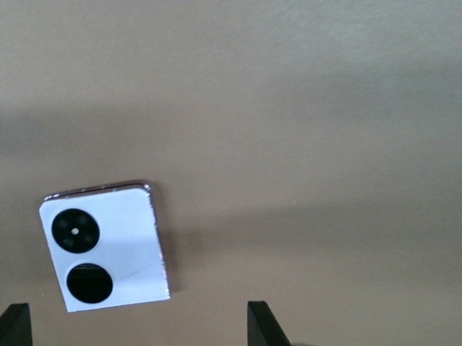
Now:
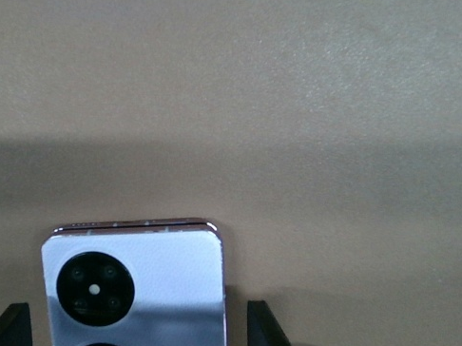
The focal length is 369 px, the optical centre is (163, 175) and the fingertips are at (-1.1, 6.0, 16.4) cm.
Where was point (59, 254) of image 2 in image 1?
[50, 212]
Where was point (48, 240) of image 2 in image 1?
[42, 205]
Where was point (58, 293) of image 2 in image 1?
[53, 236]
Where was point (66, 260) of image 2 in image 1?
[55, 216]
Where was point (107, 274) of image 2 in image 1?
[82, 221]
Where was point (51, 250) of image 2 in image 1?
[45, 210]
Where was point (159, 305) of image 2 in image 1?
[115, 237]
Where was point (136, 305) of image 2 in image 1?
[102, 239]
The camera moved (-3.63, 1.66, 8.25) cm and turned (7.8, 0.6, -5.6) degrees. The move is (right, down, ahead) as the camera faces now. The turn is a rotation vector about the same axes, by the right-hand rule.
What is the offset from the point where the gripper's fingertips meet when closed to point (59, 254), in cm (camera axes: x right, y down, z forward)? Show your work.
Same point in image 1: (50, 212)
Lens distortion: small
Without the rotation = (50, 212) rotated by (-7.8, -0.6, 5.6) degrees = (38, 252)
Shift in x = 38 - 59 = -21 px
Pixels from centre = 38 - 163 = -125 px
Depth = (focal length * move right - pixels from centre * move ahead) / shift = (369 * (-3.63) - (-125) * 8.25) / (-21) = (-1339.47 - (-1031.25)) / (-21) = -308.22 / (-21) = 14.7 cm
Right of the camera = (x - centre x) * depth / focal length = (59 - 163) * 14.7 / 369 = -4.1 cm
Down from the camera = (y - centre y) * depth / focal length = (254 - 175) * 14.7 / 369 = 3.1 cm
Offset = (right, down, depth) - fingertips = (-4.1, 3.1, 14.7) - (-1.1, 6.0, 16.4) = (-3.0, -2.9, -1.7) cm
Between the fingers? no
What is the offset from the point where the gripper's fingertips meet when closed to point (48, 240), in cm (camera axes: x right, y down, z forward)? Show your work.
Same point in image 1: (42, 205)
Lens distortion: small
Without the rotation = (42, 205) rotated by (-7.8, -0.6, 5.6) degrees = (31, 244)
Shift in x = 31 - 48 = -17 px
Pixels from centre = 31 - 163 = -132 px
Depth = (focal length * move right - pixels from centre * move ahead) / shift = (369 * (-3.63) - (-132) * 8.25) / (-17) = (-1339.47 - (-1089)) / (-17) = -250.47 / (-17) = 14.7 cm
Right of the camera = (x - centre x) * depth / focal length = (48 - 163) * 14.7 / 369 = -4.6 cm
Down from the camera = (y - centre y) * depth / focal length = (240 - 175) * 14.7 / 369 = 2.6 cm
Offset = (right, down, depth) - fingertips = (-4.6, 2.6, 14.7) - (-1.1, 6.0, 16.4) = (-3.5, -3.4, -1.7) cm
Between the fingers? no
